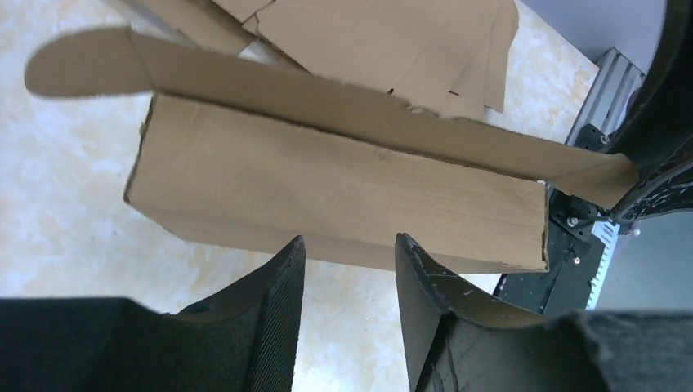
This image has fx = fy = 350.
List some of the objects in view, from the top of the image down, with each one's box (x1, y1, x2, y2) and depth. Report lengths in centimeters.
1. brown cardboard sheet: [123, 0, 256, 54], 40.5 cm
2. brown cardboard sheet: [258, 0, 458, 91], 45.7 cm
3. brown cardboard sheet: [25, 28, 637, 208], 15.6 cm
4. brown cardboard sheet: [126, 94, 546, 273], 18.4 cm

